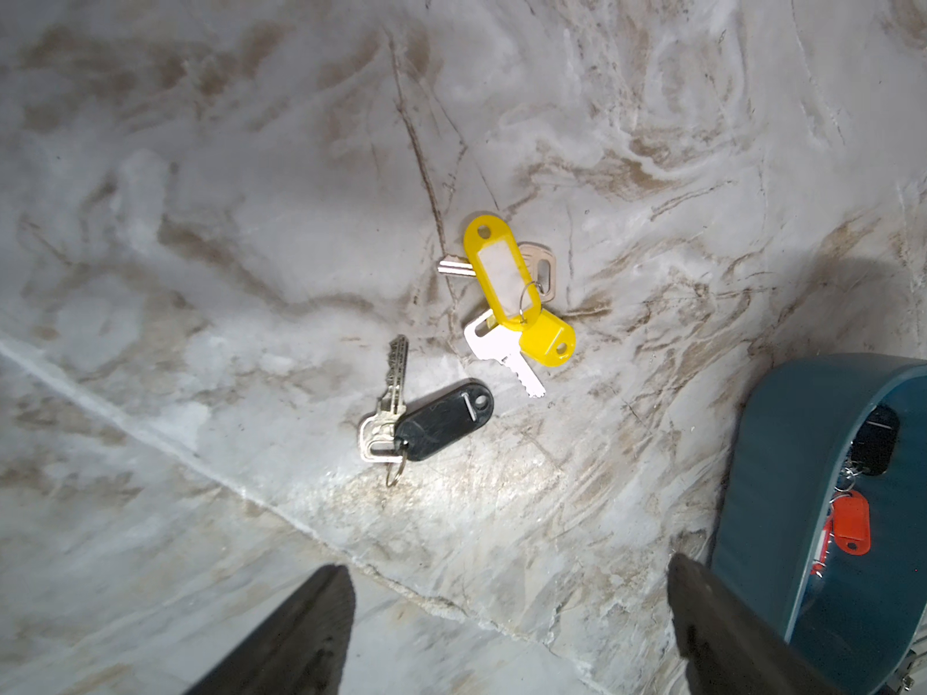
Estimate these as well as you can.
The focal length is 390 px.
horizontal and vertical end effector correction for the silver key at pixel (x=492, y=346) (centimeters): left: 0.9 and up: 1.2
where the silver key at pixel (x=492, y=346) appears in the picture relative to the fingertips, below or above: above
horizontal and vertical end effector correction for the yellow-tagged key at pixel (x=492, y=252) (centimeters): left: 0.8 and up: 5.2
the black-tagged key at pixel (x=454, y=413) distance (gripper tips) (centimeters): 9.3
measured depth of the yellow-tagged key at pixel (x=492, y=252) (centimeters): 16.4
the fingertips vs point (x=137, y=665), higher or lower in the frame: higher
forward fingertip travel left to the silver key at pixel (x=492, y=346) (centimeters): 10.2
